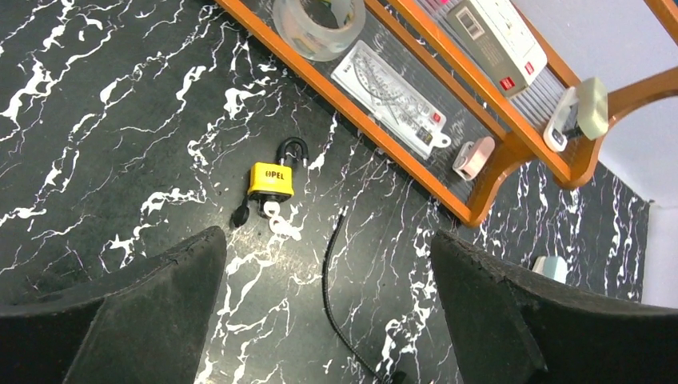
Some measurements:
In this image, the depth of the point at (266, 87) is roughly 43.3 cm.
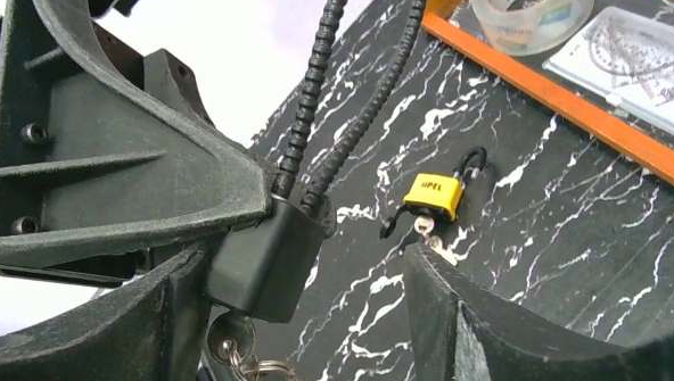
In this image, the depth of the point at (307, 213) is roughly 13.7 cm.
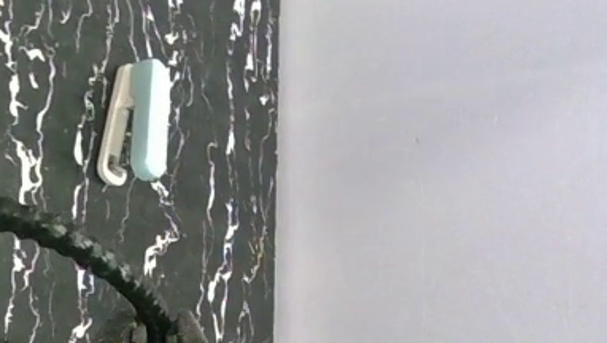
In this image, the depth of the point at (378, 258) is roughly 80.4 cm.
